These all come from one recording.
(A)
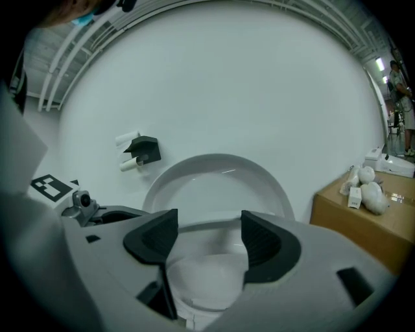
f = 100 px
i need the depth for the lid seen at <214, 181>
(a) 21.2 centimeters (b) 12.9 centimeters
a

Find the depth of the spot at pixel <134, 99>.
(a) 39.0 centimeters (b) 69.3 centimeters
a

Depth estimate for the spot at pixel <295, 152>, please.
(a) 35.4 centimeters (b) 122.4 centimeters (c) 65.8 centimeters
a

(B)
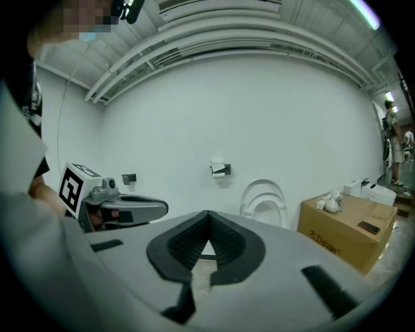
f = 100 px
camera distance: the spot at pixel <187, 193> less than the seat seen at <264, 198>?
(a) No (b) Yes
a

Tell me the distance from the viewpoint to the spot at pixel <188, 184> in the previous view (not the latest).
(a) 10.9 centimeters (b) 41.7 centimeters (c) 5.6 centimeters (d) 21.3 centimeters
d

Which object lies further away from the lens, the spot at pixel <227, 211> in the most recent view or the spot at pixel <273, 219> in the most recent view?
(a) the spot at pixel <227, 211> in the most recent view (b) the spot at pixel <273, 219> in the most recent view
a

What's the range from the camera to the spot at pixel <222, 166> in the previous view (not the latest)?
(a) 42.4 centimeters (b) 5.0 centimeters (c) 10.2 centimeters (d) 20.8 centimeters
d

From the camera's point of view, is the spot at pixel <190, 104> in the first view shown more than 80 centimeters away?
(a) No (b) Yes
a

